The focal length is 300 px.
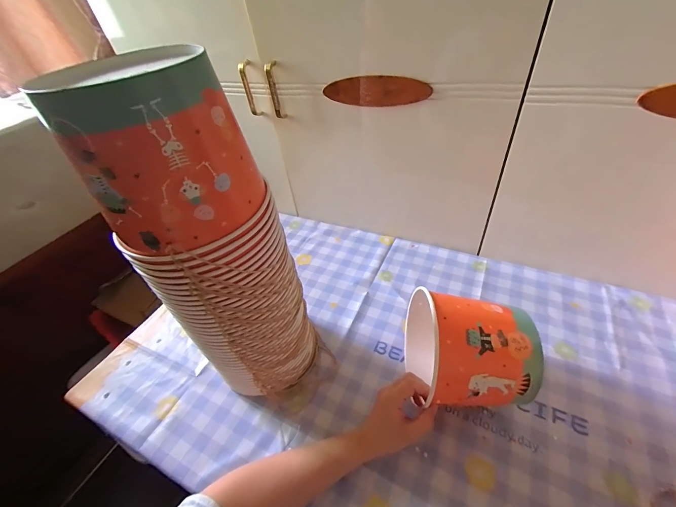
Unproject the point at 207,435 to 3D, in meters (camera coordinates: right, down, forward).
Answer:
(-0.192, 0.268, 0.441)

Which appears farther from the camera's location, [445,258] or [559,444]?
[445,258]

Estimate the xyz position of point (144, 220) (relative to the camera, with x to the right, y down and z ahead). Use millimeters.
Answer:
(-160, -27, 248)

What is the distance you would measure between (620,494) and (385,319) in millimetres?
359

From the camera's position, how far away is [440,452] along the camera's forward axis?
405mm

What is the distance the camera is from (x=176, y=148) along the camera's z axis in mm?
229

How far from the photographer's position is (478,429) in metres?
0.421

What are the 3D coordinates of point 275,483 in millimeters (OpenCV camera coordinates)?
(-73, 269, 351)

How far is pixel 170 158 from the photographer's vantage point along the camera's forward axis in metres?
0.228

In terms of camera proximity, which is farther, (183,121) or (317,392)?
(317,392)

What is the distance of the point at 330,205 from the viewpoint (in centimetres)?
84.2

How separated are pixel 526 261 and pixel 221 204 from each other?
0.614m

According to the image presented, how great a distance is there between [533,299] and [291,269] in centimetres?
46.4

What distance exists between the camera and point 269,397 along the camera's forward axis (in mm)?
476

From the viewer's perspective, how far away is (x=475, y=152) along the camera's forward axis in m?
0.815

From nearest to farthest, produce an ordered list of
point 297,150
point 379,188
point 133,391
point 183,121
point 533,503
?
point 183,121
point 533,503
point 133,391
point 297,150
point 379,188

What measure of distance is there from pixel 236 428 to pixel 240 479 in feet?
0.332

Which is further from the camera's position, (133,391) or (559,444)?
(133,391)

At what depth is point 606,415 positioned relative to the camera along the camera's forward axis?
41.7 centimetres

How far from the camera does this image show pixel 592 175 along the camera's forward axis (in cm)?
52.8

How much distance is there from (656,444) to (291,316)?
503 mm

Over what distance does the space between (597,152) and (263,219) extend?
0.574m

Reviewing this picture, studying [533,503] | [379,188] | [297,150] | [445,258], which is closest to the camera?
[533,503]
